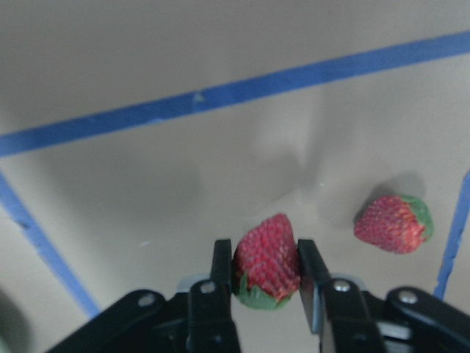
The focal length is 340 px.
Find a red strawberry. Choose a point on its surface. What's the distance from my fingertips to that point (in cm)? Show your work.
Where the fingertips would meet: at (265, 259), depth: about 15.9 cm
Red strawberry: at (267, 261), depth: about 13.8 cm
Ahead = object depth - fingertip depth = 13.8 - 15.9 = -2.1 cm
Right of the fingertips: about -0.1 cm
Down from the fingertips: about -0.4 cm
Straight-line distance = sqrt(ahead^2 + right^2 + down^2) = sqrt((-2.1)^2 + (-0.1)^2 + (-0.4)^2) = 2.1 cm
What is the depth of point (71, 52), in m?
0.128
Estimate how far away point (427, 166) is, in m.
0.184
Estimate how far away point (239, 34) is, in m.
0.133
